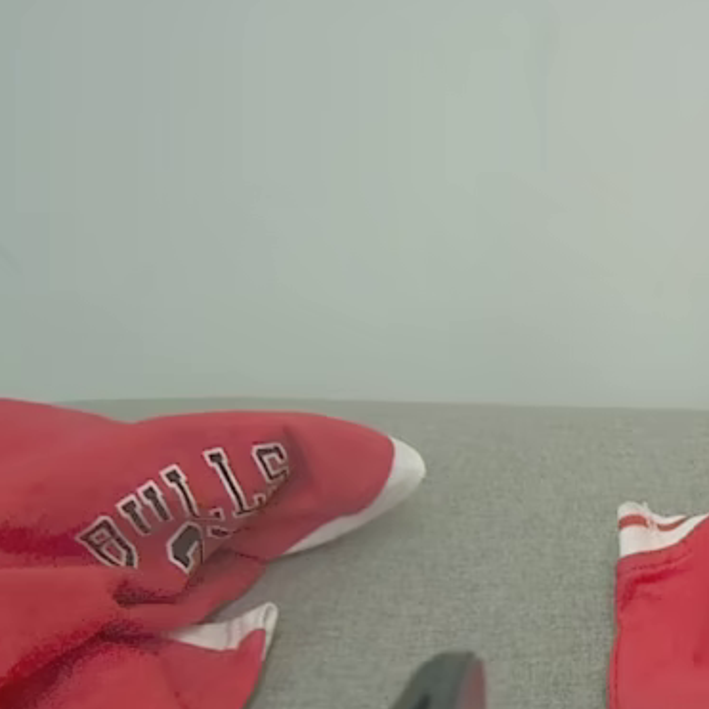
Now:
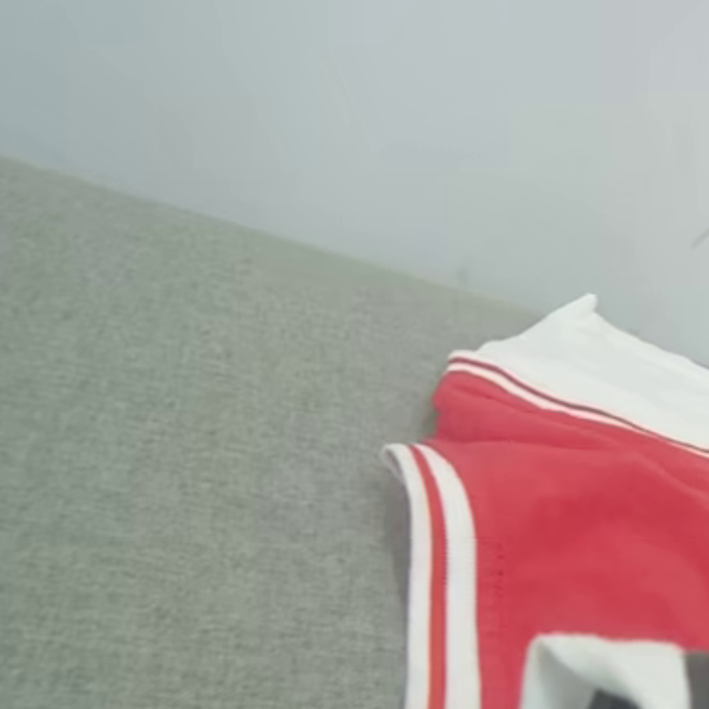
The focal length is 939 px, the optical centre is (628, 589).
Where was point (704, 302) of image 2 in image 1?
out of view
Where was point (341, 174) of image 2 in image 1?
[658, 353]
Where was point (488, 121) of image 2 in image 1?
out of view
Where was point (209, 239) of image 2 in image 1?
[598, 414]
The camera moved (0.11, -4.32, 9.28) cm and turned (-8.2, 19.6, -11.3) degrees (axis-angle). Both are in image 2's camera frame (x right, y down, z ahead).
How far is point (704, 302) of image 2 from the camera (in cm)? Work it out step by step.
In image 1: out of view, so can't triangulate
Depth ≈ 55.7 cm
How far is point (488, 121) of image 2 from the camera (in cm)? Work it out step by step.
In image 1: out of view, so can't triangulate
Depth ≈ 45.8 cm
